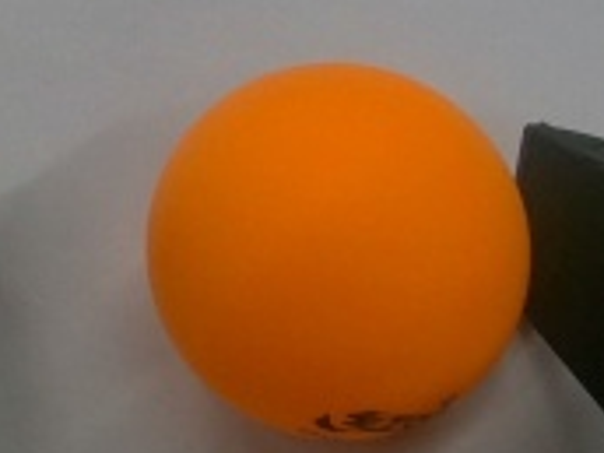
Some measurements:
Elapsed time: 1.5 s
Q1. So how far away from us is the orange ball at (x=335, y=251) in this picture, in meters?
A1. 0.071 metres

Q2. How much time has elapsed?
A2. 1.5 s

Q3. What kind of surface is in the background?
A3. A plain, pale grey surface

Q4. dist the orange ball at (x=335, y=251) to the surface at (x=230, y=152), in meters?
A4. 0.014 metres

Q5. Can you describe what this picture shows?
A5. A smooth orange ball with dark printed markings near its bottom edge sits on a plain pale grey surface, with a dark object beside it on the right.

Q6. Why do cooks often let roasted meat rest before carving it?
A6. Resting helps the meat hold on to its juices when it is cut.

